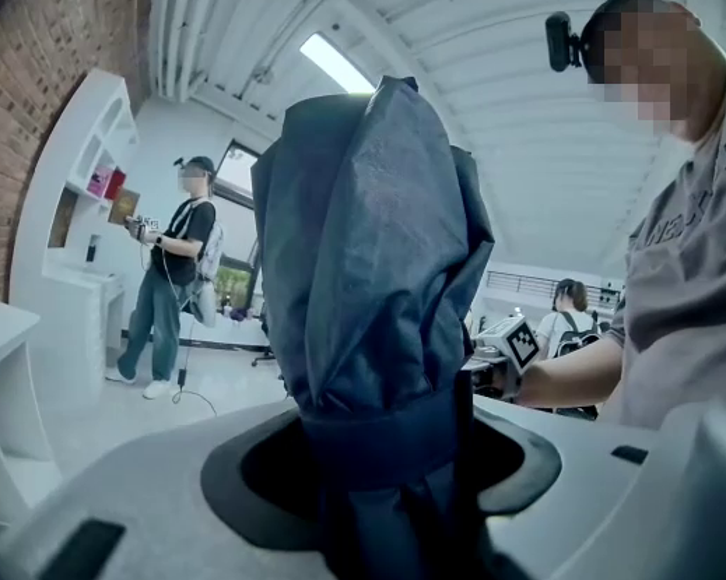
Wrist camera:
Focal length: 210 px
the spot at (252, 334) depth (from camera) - 2.67 m
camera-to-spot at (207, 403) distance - 1.33 m
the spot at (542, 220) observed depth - 2.51 m
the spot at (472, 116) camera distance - 1.49 m
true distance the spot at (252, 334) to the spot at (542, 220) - 4.53 m
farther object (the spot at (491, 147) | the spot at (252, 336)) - the spot at (252, 336)
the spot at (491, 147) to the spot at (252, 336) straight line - 3.67 m
